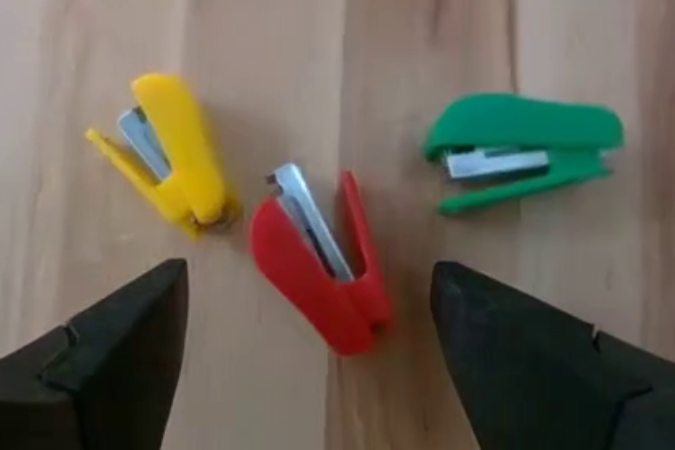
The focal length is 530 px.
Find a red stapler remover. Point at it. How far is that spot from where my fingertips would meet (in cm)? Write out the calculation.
Where the fingertips would meet: pixel (315, 296), depth ~ 11.0 cm
Red stapler remover: pixel (336, 294), depth ~ 11.3 cm
Forward = object depth - fingertip depth = 11.3 - 11.0 = 0.3 cm
Right of the fingertips ~ 0.5 cm
Down from the fingertips ~ 0.0 cm
Total distance = sqrt(forward**2 + right**2 + down**2) = sqrt(0.3**2 + 0.5**2 + 0.0**2) = 0.6 cm
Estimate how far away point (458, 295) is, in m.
0.09
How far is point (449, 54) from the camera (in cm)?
13.5
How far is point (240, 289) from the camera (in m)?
0.13
